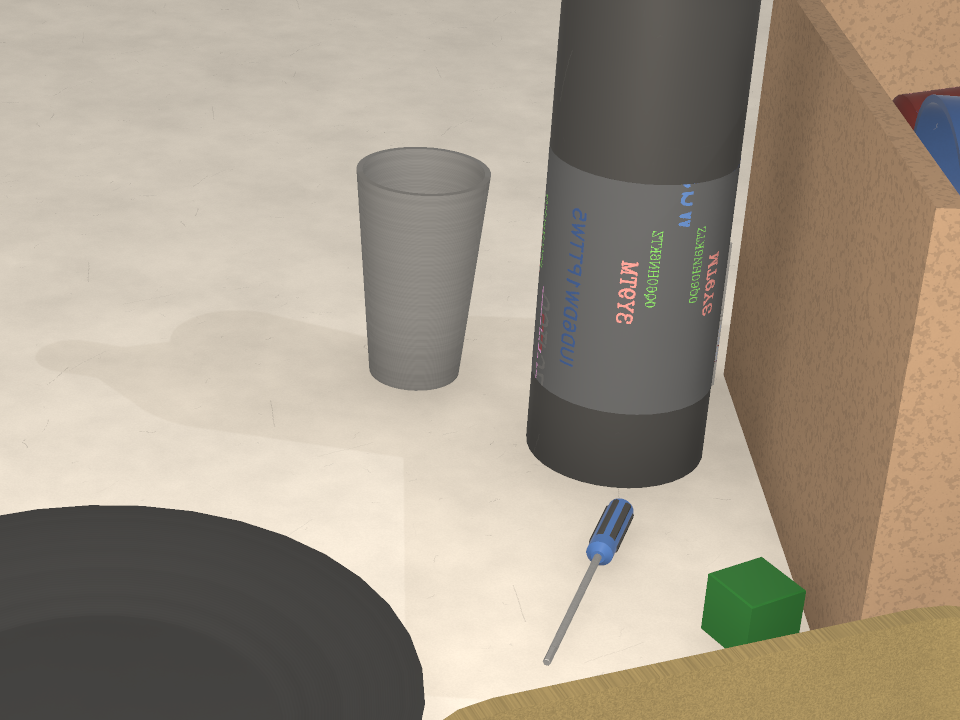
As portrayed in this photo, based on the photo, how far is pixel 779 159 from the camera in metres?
0.89

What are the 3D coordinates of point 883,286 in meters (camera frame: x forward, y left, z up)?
(0.705, -0.151, 0.028)

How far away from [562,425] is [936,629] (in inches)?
10.29

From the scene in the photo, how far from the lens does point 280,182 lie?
121.8cm

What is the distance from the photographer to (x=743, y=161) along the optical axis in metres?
1.30

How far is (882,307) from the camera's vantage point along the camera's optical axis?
70.5 cm

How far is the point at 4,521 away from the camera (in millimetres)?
794

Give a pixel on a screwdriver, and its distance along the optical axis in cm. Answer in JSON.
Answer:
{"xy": [598, 555], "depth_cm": 82.7}

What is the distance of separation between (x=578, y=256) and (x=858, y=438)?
0.579ft

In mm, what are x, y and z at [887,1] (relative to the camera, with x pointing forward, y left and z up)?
(907, -197, 173)

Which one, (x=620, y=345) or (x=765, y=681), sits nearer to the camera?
(x=765, y=681)

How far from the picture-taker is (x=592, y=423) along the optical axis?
34.79 inches

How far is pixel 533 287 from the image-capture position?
3.594 feet

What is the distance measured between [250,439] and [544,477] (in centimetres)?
14.5

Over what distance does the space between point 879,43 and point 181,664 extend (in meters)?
0.45

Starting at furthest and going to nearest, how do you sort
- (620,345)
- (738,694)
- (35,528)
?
(620,345)
(35,528)
(738,694)

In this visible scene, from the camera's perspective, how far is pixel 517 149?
1.30 meters

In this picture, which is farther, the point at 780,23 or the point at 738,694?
the point at 780,23
